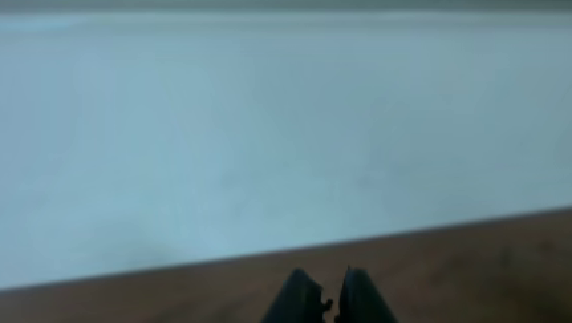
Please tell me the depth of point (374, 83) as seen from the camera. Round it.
approx. 54cm
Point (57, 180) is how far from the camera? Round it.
approx. 54cm
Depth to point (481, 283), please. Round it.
approx. 63cm
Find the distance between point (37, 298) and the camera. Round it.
approx. 60cm
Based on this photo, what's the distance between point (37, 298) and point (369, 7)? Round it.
approx. 56cm
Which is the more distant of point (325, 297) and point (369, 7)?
point (325, 297)
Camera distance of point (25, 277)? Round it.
approx. 61cm
